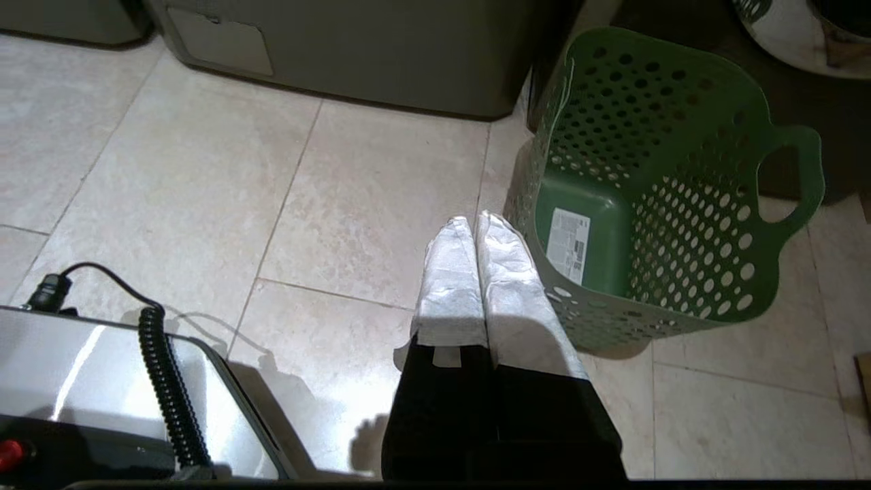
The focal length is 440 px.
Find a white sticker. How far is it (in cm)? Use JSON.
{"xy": [569, 225], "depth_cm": 80.9}
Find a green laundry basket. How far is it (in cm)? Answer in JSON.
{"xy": [657, 137], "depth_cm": 70.7}
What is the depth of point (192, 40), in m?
0.77
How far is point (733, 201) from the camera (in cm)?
56.4
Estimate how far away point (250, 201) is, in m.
0.75
